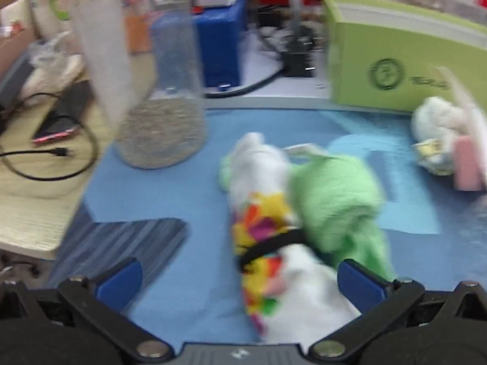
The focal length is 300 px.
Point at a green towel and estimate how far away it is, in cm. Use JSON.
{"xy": [338, 202], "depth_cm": 15.3}
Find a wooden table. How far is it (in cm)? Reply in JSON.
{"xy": [6, 202], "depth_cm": 25.7}
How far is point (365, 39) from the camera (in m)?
0.231
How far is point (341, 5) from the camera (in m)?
0.333
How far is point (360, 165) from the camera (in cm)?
16.9
